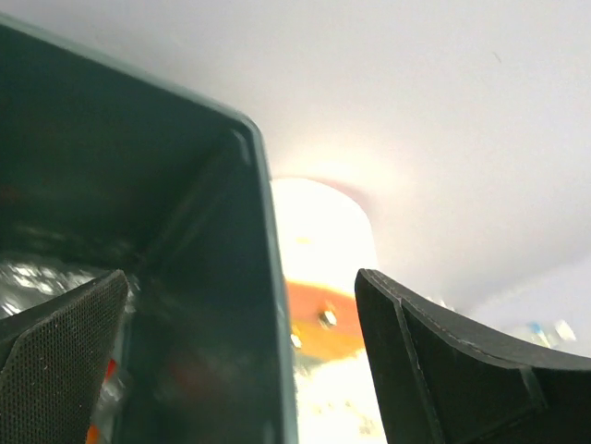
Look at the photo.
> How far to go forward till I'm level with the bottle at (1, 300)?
5.7 in.
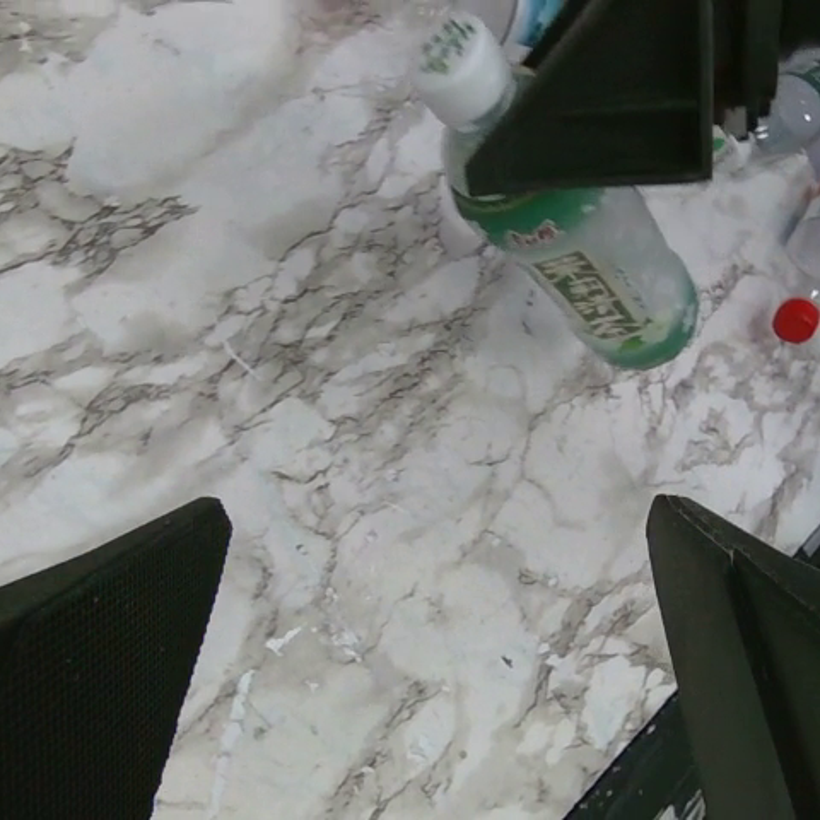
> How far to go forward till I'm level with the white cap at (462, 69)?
6.0 in.
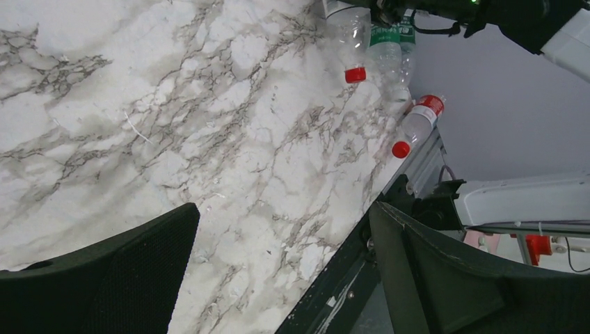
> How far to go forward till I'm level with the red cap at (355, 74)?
13.6 in.
